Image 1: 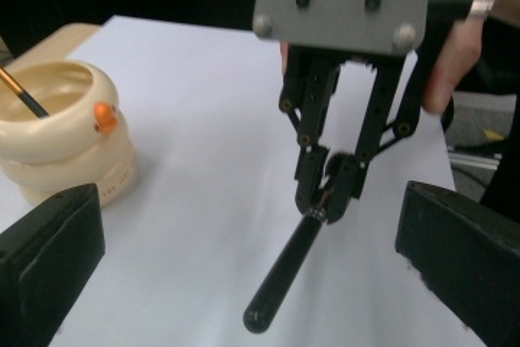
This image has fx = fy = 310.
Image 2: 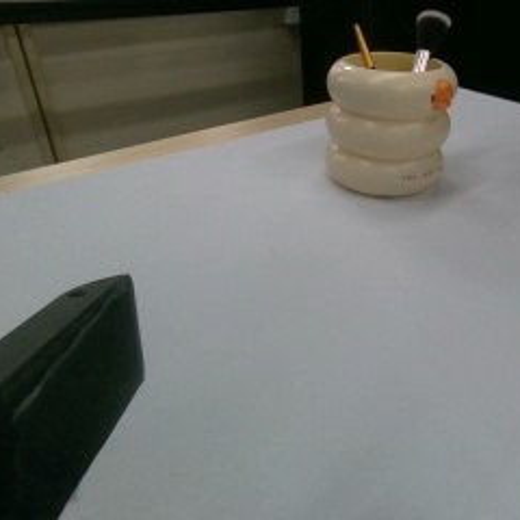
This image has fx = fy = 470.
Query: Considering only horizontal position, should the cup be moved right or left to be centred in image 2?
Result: Left.
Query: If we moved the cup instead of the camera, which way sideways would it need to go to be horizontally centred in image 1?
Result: Right.
